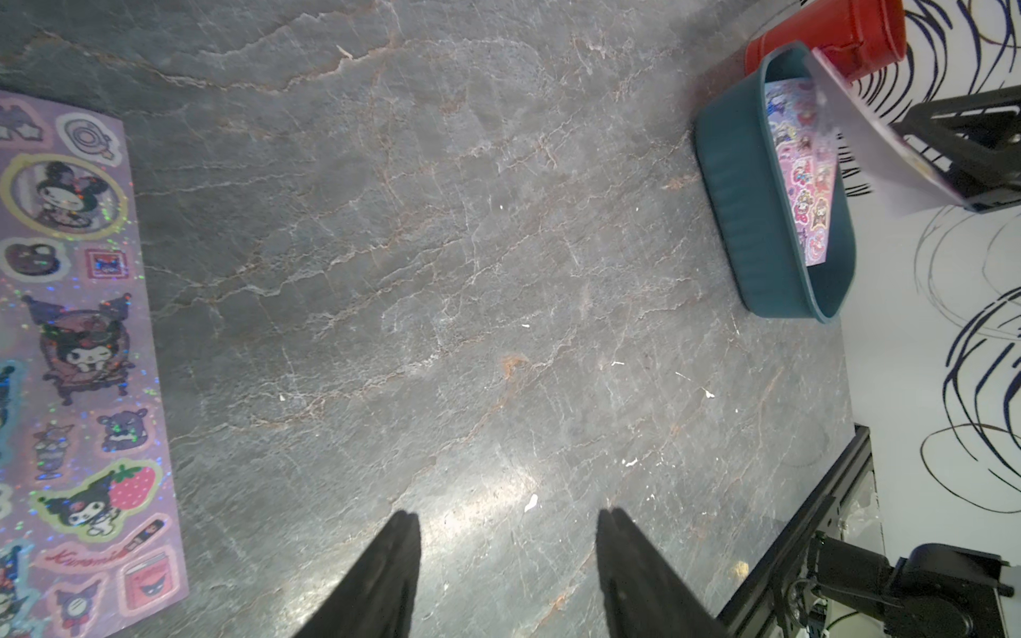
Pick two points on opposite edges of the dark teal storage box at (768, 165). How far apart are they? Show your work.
Real size ≈ 21.0 cm
Opposite edges: (746, 77), (807, 317)
Size in the image = sqrt((807 - 746)^2 + (317 - 77)^2) = 248 px
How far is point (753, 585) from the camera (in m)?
0.37
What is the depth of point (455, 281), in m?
0.20
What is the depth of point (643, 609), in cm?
6.5
